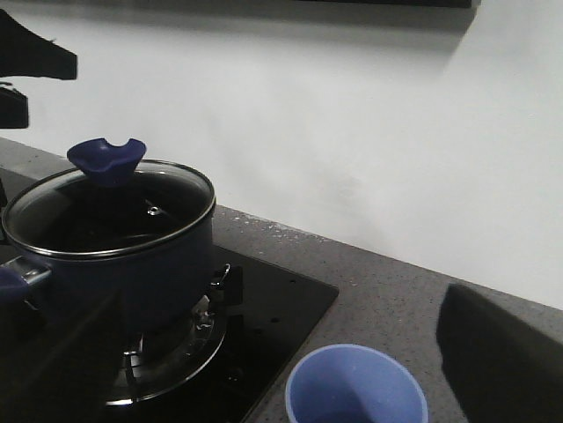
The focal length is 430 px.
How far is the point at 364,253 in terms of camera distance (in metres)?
0.566

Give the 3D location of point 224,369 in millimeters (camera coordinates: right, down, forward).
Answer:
(-55, 151, 393)

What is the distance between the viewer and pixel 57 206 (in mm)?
366

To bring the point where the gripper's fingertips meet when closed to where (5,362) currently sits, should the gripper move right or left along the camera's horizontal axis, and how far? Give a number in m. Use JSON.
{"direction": "left", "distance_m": 0.052}

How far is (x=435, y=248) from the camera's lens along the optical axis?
1.718ft

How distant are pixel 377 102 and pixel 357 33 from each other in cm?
7.6

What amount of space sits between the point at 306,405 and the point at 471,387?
206 mm

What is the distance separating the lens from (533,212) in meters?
0.449

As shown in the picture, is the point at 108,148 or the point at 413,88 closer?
the point at 108,148

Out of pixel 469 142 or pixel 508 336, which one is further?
pixel 469 142

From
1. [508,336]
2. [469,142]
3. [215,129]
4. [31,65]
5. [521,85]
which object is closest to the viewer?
[508,336]

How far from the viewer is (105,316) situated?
10.2 cm

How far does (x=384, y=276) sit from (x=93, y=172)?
346 millimetres

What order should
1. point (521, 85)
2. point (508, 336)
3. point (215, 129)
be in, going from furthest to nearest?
point (215, 129)
point (521, 85)
point (508, 336)

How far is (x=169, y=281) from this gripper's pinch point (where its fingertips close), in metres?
0.246

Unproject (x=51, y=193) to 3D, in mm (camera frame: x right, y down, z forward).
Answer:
(-203, -8, 378)

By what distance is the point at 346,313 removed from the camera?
1.539 feet

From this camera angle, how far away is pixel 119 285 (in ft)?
1.068

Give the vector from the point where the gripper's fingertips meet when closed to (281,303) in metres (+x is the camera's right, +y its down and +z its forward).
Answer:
(-0.005, 0.079, 0.354)

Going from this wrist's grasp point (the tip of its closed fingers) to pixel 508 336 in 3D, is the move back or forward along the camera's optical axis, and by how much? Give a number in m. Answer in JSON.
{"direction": "back", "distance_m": 0.031}

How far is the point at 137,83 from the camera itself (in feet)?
2.170

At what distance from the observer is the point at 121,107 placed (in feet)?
2.299

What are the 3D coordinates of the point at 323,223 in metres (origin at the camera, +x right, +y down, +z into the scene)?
(0.053, 0.029, 0.593)

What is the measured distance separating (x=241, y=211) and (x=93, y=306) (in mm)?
560

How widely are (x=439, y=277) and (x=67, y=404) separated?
49.7 cm

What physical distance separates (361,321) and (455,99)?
0.819 ft
